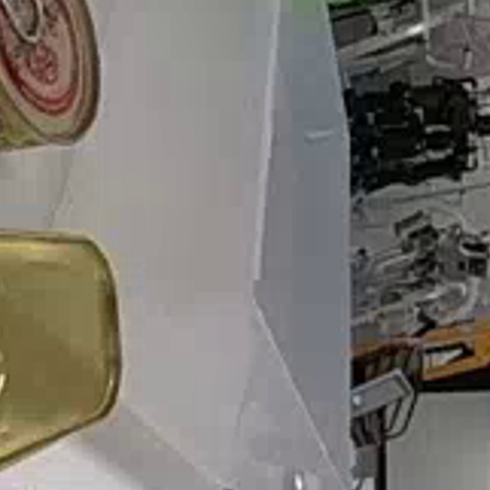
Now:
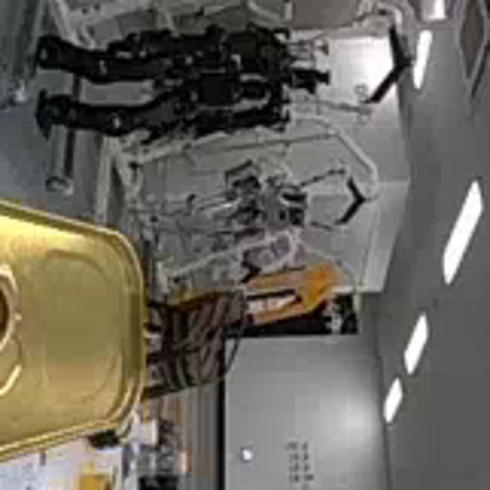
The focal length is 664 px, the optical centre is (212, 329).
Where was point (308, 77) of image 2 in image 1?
out of view
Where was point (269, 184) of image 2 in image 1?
[447, 234]
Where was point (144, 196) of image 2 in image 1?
hidden
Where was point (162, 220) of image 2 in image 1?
hidden
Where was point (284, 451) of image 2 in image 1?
out of view
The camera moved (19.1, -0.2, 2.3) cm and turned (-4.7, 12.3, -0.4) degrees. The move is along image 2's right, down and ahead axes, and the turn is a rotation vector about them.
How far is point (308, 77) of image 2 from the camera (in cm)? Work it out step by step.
Same point in image 1: out of view, so can't triangulate
Depth ~ 290.2 cm
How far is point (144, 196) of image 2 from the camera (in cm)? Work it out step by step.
Same point in image 1: hidden, so can't triangulate
Depth ~ 489.3 cm
